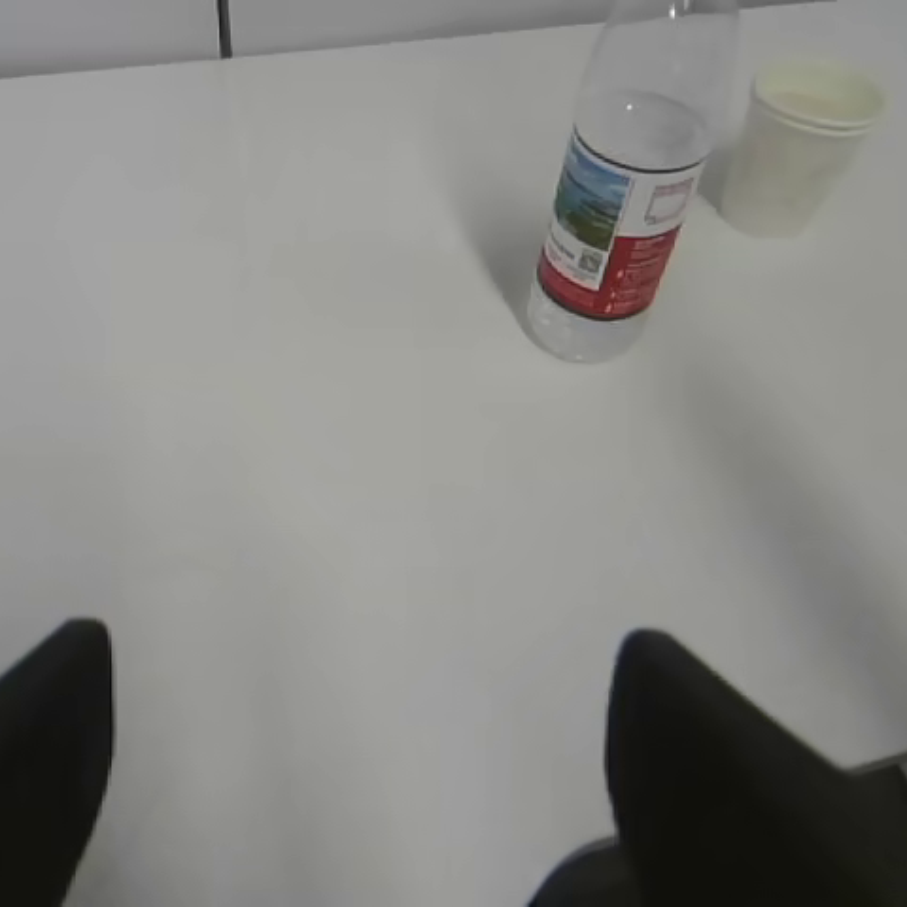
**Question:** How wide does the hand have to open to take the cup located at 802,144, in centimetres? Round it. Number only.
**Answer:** 6

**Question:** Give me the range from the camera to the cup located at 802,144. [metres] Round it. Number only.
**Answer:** 0.51

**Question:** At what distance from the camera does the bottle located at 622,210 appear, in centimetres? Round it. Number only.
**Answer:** 41

